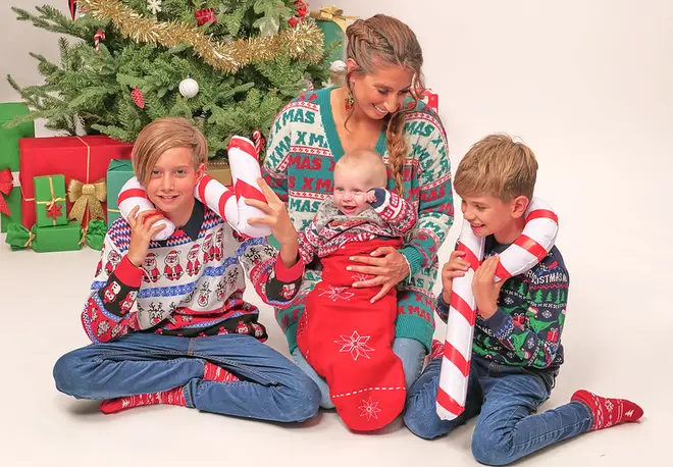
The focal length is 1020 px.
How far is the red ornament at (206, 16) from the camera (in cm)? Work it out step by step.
Edges: (195, 18), (215, 14)
Actual size ≈ 9.7 cm
Size in pixels = √((215 - 195)² + (18 - 14)²) = 20 px
Depth = focal length × actual size / size in pixels = 1020 × 9.7 / 20 = 494.7 cm
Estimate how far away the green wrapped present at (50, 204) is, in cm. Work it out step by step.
Edges: (48, 175), (52, 226)
Actual size ≈ 23.5 cm
Size in pixels = √((52 - 48)² + (226 - 175)²) = 51 px
Depth = focal length × actual size / size in pixels = 1020 × 23.5 / 51 = 470.0 cm
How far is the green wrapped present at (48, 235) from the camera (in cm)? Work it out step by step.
Edges: (5, 238), (81, 236)
Actual size ≈ 35.0 cm
Size in pixels = √((81 - 5)² + (238 - 236)²) = 76 px
Depth = focal length × actual size / size in pixels = 1020 × 35.0 / 76 = 469.7 cm
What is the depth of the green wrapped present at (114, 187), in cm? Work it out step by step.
Edges: (112, 159), (111, 224)
Actual size ≈ 29.0 cm
Size in pixels = √((112 - 111)² + (224 - 159)²) = 65 px
Depth = focal length × actual size / size in pixels = 1020 × 29.0 / 65 = 455.1 cm
